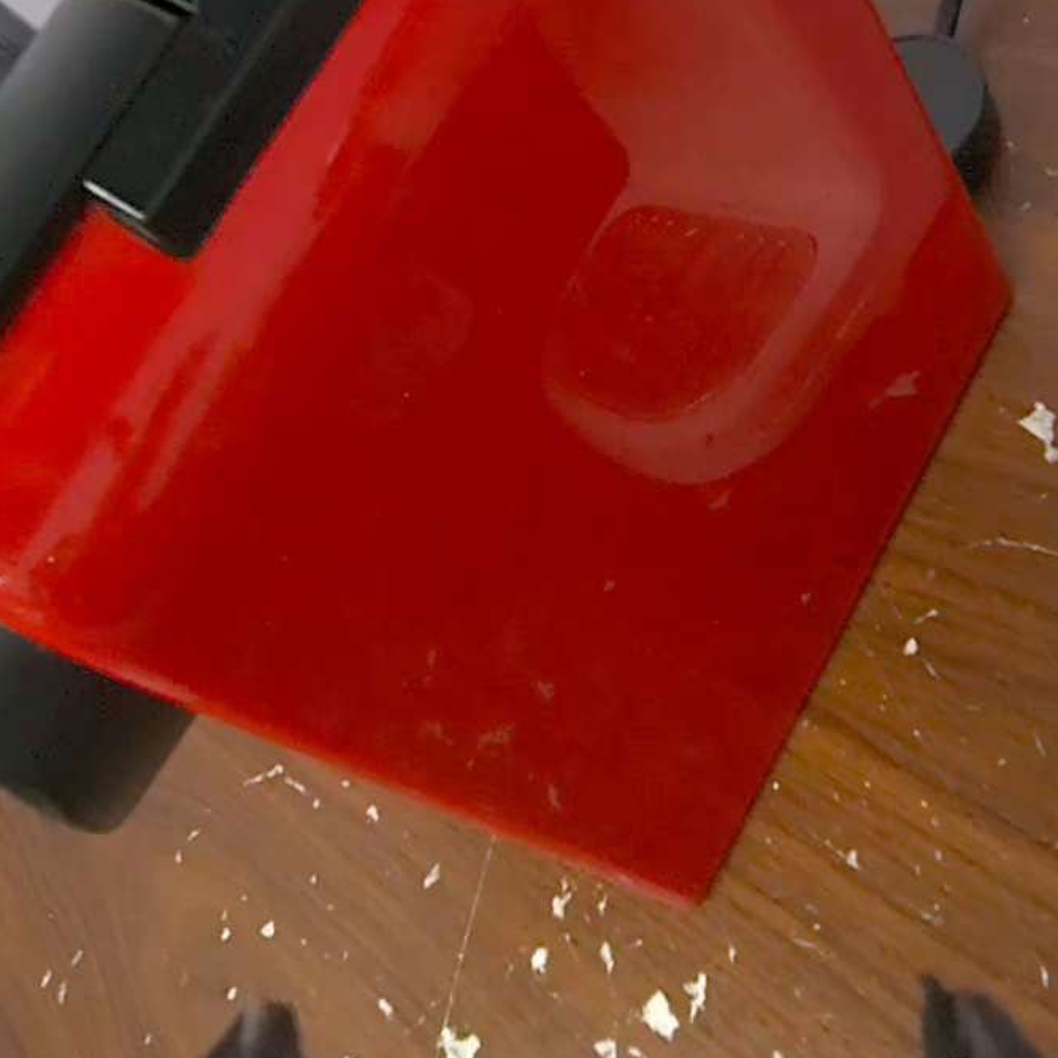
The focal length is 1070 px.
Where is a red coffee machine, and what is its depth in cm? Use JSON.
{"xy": [386, 384], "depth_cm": 17.2}
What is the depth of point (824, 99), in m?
0.223
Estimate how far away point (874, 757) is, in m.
0.259
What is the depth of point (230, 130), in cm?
15.1
